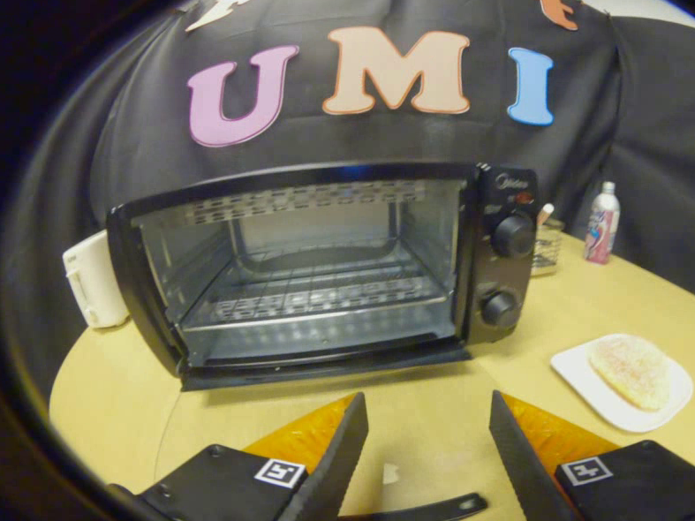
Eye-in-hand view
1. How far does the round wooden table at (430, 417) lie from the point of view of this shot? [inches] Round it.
approximately 7 inches
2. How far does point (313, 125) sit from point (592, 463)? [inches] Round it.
approximately 28 inches
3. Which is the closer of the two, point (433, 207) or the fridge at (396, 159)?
no fridge in this image
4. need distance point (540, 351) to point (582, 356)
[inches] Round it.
approximately 2 inches
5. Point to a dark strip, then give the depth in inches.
(324, 368), 9 inches
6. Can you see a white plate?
yes
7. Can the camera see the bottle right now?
yes
